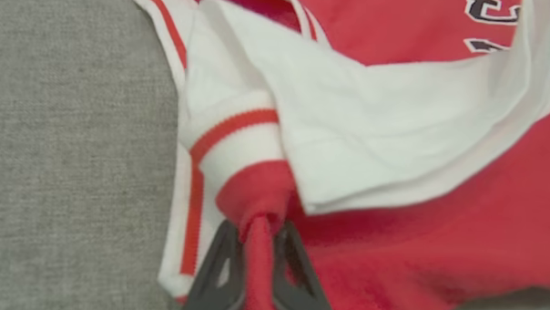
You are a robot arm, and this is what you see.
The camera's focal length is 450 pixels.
Prompt: What is the true 3D distance from the spot at 229,127 to the spot at 71,57?
Response: approximately 8.7 cm

Prompt: What's the depth to the spot at 355,79?
Response: approximately 13.5 cm

Prompt: If you stretched a string from the spot at 469,172 straight to the spot at 355,79, how long would it be?
Response: approximately 4.1 cm

